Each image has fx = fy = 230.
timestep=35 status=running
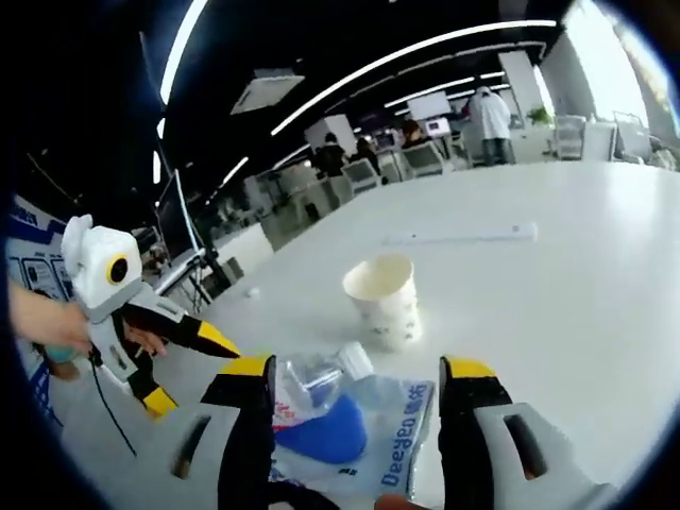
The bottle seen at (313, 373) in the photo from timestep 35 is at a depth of 15.8 centimeters.
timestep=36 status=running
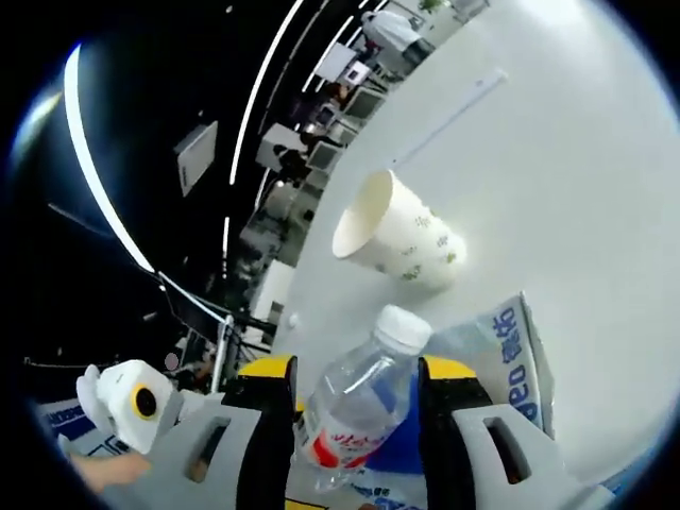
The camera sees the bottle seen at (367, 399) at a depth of 10.4 centimeters.
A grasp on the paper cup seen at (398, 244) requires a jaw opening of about 5.0 centimeters.
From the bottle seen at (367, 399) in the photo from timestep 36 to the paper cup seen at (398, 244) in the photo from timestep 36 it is 8.7 centimeters.
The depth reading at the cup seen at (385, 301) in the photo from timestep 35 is 17.3 centimeters.
